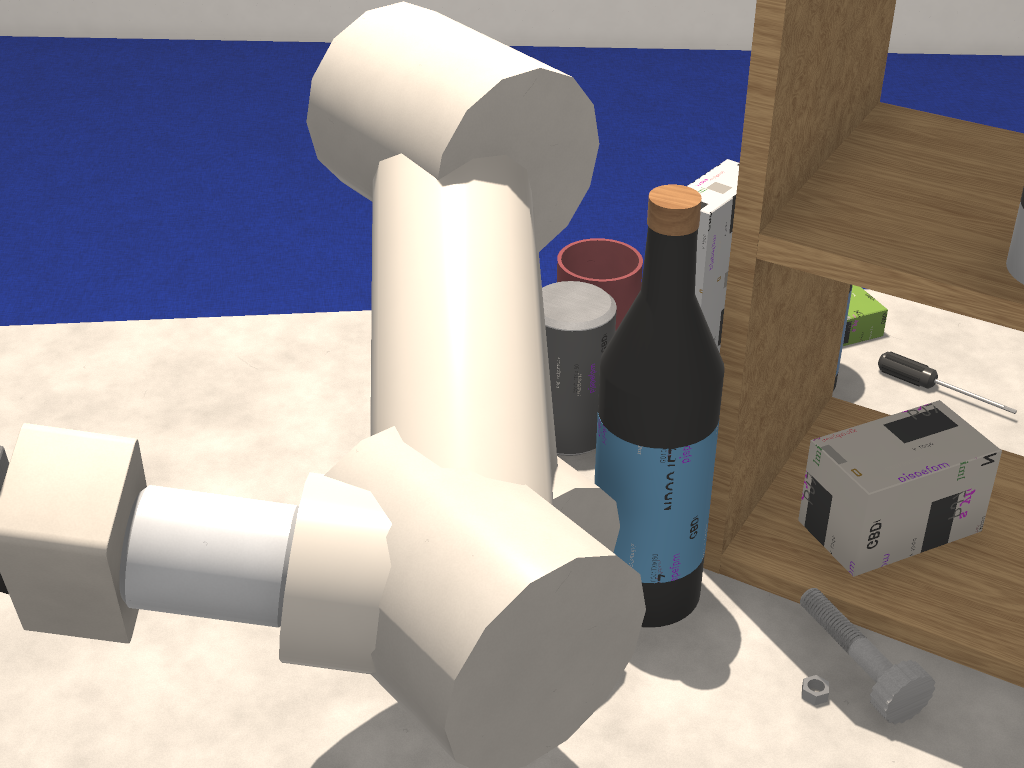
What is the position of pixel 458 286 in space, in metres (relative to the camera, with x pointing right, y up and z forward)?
(-0.023, 0.043, 0.629)

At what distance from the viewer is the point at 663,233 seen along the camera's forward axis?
814mm

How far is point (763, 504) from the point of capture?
103.6cm

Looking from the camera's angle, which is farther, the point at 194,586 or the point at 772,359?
the point at 772,359

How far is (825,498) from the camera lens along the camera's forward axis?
98.0 cm

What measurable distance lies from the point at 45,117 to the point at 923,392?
2.677 meters

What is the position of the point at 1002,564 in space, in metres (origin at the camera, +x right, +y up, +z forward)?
(0.336, -0.124, 0.985)

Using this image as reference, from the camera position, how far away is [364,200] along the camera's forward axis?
3.025 m

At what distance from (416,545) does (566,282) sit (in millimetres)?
555

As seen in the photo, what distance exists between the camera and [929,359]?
122.0 centimetres

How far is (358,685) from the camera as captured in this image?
0.913m

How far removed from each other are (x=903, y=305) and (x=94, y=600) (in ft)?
2.951

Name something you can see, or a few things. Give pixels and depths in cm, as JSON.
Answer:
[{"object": "bolt", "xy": [893, 683], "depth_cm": 87.1}, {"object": "can", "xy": [576, 359], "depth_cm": 105.3}]

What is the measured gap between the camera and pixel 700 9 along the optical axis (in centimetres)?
365.2

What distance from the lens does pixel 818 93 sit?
867 millimetres

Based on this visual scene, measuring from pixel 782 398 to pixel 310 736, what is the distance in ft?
1.301

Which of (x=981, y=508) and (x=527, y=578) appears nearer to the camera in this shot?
(x=527, y=578)

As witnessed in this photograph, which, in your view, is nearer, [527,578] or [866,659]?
[527,578]
